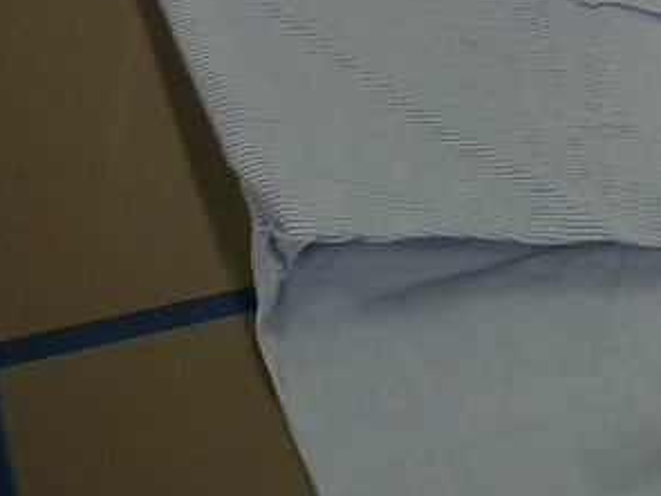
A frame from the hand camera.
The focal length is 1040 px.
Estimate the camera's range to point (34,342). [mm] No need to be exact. 365mm
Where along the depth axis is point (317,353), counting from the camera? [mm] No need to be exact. 365mm
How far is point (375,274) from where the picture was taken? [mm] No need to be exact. 380mm
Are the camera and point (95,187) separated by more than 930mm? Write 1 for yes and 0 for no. 0
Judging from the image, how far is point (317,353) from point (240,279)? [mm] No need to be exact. 41mm
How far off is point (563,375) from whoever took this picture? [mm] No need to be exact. 358mm
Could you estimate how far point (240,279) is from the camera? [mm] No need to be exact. 382mm
